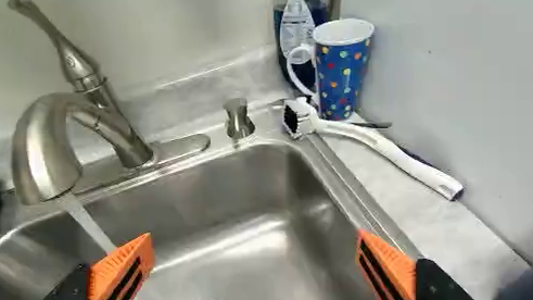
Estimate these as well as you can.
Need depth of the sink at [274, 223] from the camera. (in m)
Roughly 0.554 m.

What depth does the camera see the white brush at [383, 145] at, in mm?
Roughly 383 mm.

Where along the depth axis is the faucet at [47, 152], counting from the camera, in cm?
Roughly 20.4 cm.

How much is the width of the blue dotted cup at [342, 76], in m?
Roughly 0.123 m.

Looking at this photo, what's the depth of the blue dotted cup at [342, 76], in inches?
Roughly 15.5 in.

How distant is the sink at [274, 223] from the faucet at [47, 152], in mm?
Roughly 424 mm.

